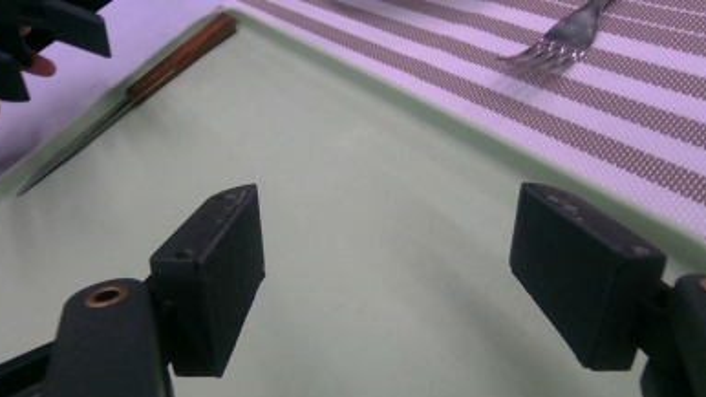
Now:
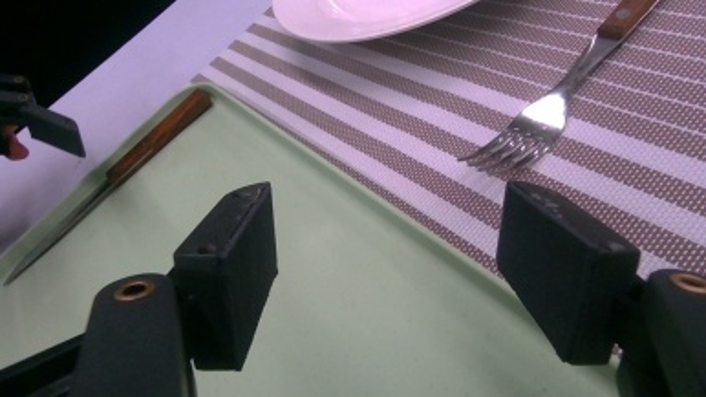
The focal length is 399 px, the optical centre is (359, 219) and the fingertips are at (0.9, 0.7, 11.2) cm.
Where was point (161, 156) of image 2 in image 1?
[186, 74]
